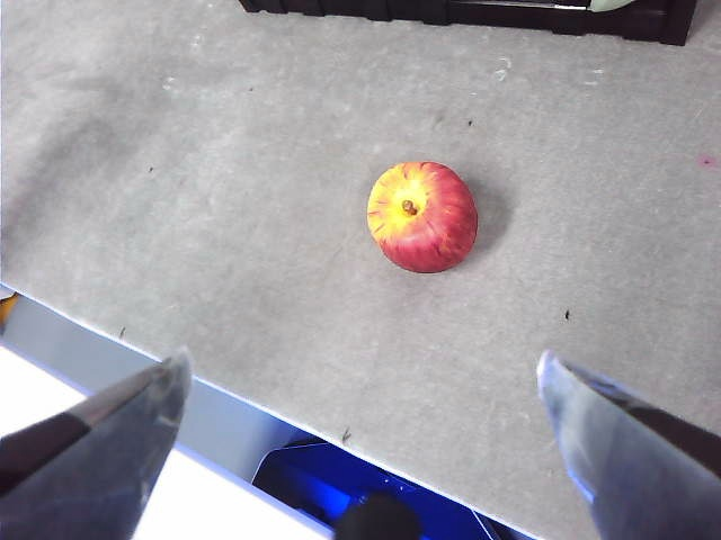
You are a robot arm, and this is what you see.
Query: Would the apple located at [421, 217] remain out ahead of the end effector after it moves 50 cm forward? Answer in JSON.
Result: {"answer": false}
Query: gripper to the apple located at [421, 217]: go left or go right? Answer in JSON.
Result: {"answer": "right"}
